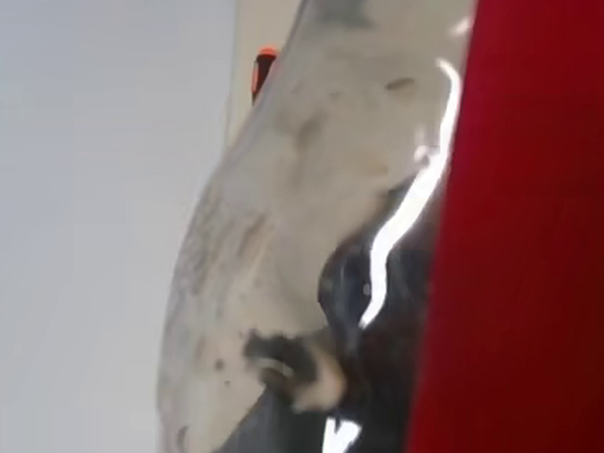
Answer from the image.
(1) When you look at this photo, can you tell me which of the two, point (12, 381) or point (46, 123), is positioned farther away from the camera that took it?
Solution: point (46, 123)
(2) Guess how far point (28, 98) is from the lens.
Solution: 619mm
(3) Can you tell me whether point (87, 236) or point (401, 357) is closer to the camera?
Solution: point (401, 357)
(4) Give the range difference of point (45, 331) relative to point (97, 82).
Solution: -133mm
